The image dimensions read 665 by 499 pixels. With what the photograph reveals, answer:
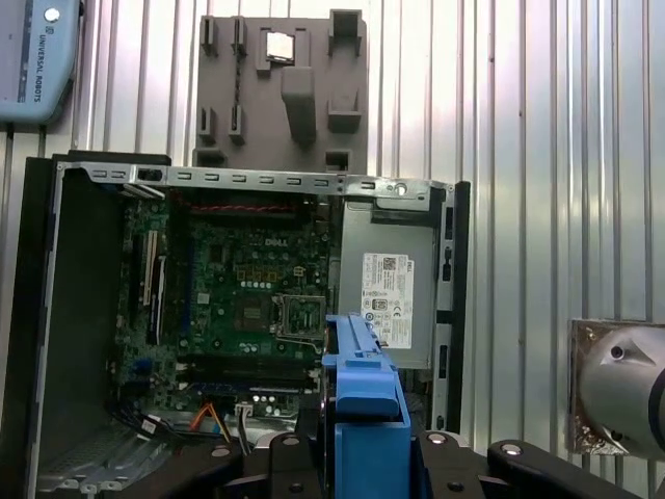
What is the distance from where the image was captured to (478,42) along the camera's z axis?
52.4 centimetres

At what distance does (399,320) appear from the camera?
1.116ft

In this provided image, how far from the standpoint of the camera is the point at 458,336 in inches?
12.92

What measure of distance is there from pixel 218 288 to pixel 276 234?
3.62 inches

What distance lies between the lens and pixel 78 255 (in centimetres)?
37.1

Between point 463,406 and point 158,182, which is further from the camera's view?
point 463,406

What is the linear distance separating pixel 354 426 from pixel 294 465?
0.024 m

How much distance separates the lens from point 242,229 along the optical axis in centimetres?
48.3

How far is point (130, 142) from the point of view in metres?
0.508

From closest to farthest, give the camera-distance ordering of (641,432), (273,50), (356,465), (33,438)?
(356,465) → (33,438) → (641,432) → (273,50)

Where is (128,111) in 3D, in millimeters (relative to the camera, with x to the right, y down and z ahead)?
(-251, -178, 510)

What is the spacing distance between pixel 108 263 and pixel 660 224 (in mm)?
659

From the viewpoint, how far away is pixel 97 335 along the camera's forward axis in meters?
0.422

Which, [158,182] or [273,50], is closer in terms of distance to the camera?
[158,182]

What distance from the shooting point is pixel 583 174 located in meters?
0.515

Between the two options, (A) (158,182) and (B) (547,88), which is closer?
(A) (158,182)

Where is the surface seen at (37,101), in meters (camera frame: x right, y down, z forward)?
(-0.339, -0.177, 0.473)

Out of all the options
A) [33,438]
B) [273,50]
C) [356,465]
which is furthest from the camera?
[273,50]

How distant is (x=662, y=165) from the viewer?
0.517 m

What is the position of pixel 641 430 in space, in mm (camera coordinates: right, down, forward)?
(318, 180, 417)

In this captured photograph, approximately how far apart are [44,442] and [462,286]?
0.360m

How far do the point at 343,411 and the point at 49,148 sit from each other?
0.551 m

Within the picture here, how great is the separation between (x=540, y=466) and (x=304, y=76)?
34.5 centimetres
